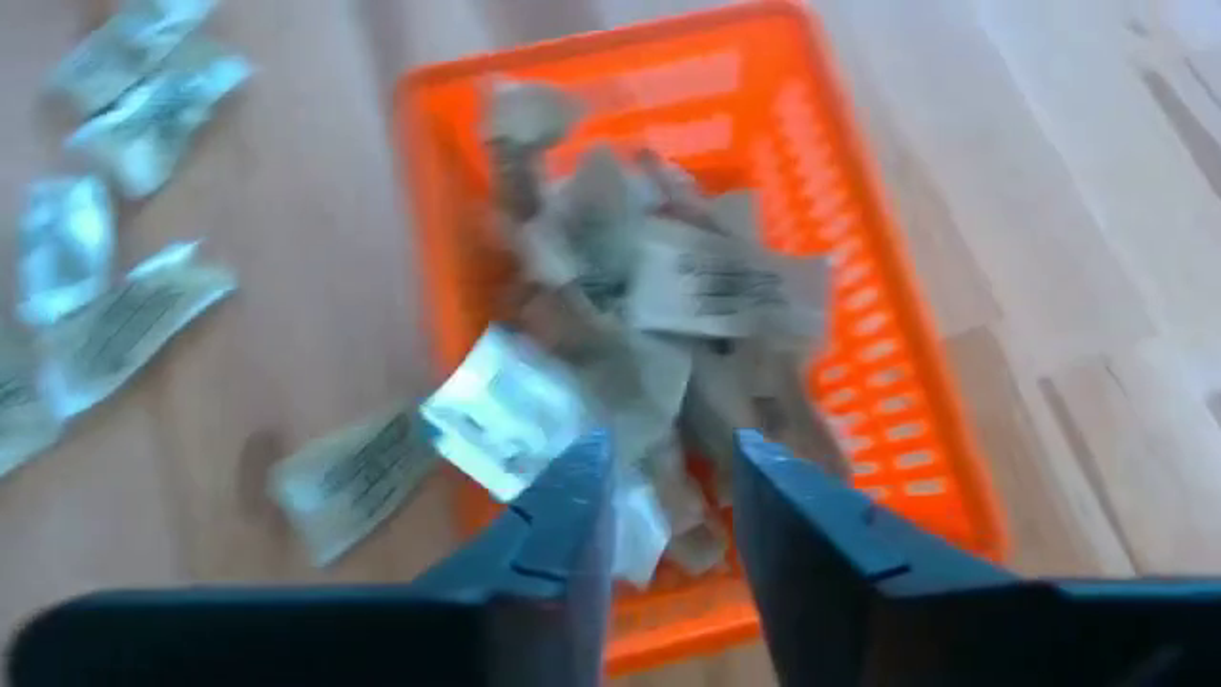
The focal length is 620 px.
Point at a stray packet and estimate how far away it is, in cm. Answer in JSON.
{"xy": [103, 342], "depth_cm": 19.8}
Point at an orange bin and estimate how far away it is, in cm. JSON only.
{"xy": [706, 86], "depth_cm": 18.4}
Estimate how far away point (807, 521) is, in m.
0.071
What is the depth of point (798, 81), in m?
0.173
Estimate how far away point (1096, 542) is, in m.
0.185
